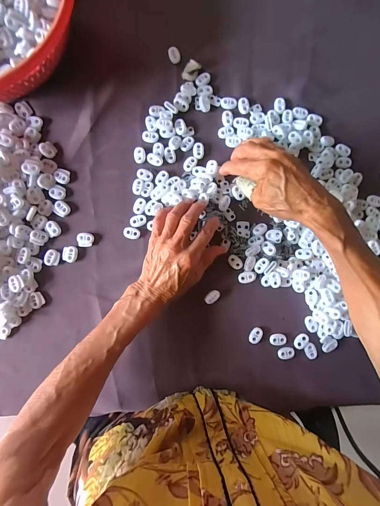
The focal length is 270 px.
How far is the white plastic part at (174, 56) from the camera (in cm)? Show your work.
Endpoints: (171, 46), (177, 64)
True size ≈ 2.7 cm
Size in the image = sqrt((177 - 171)^2 + (64 - 46)^2) = 19 px
Depth = focal length * true size / size in the image = 270 * 2.7 / 19 = 38.4 cm
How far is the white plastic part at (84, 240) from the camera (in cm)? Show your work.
Endpoints: (76, 240), (94, 240)
True size ≈ 2.5 cm
Size in the image = 94 - 76 = 18 px
Depth = focal length * true size / size in the image = 270 * 2.5 / 18 = 37.5 cm
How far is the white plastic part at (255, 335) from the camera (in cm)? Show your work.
Endpoints: (255, 327), (255, 344)
True size ≈ 2.4 cm
Size in the image = 344 - 327 = 17 px
Depth = focal length * true size / size in the image = 270 * 2.4 / 17 = 38.1 cm
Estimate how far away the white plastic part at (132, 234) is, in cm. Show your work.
Endpoints: (123, 233), (140, 233)
True size ≈ 2.4 cm
Size in the image = 140 - 123 = 17 px
Depth = focal length * true size / size in the image = 270 * 2.4 / 17 = 38.1 cm
